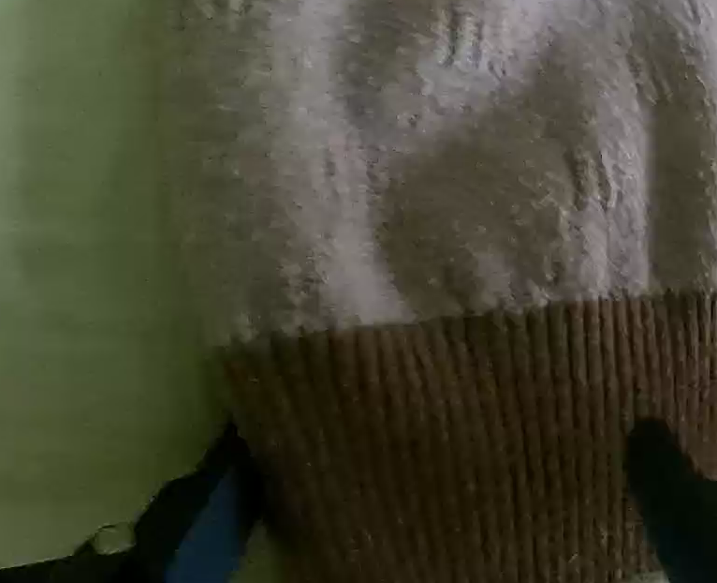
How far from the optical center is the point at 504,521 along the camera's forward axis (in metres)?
0.12

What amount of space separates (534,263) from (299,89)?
6.3cm

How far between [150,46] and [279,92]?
3.7 centimetres

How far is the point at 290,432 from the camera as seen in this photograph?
0.382 ft

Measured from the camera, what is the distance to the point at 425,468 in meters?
0.12

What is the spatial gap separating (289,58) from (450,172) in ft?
0.14

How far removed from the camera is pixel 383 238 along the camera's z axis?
0.12 m

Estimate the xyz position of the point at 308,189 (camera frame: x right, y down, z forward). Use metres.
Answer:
(-0.010, -0.020, 0.114)

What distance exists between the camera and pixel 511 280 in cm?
12.2

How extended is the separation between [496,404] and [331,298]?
4.2 cm

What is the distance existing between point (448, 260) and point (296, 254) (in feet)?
0.11

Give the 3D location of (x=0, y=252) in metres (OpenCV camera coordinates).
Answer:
(-0.073, -0.007, 0.101)

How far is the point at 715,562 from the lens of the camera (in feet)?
0.23

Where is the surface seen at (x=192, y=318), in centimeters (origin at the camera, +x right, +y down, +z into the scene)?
(-3.6, 0.6, 12.0)

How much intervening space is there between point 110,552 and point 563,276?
0.11m

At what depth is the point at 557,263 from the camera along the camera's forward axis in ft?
0.40

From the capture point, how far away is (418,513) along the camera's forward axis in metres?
0.12

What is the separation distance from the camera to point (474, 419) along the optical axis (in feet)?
0.40
